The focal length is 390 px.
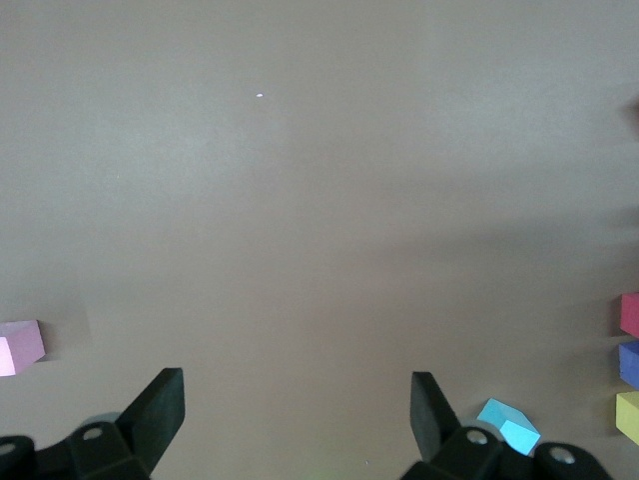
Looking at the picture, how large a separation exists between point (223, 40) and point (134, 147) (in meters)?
0.193

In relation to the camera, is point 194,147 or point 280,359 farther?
point 280,359

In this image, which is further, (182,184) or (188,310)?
(188,310)

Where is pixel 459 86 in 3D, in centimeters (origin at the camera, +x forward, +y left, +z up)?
(53.5, -19.1, 21.9)

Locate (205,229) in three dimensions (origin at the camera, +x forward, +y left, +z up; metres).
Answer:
(0.573, 0.174, 0.022)

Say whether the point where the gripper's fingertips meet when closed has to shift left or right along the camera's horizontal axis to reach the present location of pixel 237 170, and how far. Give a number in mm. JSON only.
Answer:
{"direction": "left", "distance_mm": 112}

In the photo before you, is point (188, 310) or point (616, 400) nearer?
point (188, 310)

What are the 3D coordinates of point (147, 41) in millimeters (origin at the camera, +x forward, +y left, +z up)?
(518, 237, 273)

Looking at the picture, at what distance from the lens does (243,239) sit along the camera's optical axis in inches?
22.69

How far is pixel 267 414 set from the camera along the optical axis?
0.637 meters

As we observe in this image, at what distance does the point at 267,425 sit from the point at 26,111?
0.592 meters

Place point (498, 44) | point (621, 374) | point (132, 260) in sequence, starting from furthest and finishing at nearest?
point (621, 374) > point (132, 260) > point (498, 44)

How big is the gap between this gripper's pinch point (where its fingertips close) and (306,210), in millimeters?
419

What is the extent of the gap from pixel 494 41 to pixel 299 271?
42.2 cm

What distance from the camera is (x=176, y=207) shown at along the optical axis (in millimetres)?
565

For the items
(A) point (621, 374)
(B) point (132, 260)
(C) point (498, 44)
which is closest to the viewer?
(C) point (498, 44)

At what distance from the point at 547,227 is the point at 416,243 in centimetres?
19.9

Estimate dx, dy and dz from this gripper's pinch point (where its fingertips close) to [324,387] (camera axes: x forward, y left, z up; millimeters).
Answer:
(464, -14, -170)

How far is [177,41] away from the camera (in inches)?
20.41

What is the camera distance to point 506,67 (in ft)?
1.741

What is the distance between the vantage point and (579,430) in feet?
2.133

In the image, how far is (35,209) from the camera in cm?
56.3

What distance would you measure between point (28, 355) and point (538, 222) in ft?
2.603

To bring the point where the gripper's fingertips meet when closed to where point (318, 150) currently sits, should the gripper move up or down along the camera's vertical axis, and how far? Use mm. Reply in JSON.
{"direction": "up", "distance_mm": 195}

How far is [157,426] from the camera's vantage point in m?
0.128

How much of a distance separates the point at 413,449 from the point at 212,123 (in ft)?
2.013

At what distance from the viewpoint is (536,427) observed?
0.648m
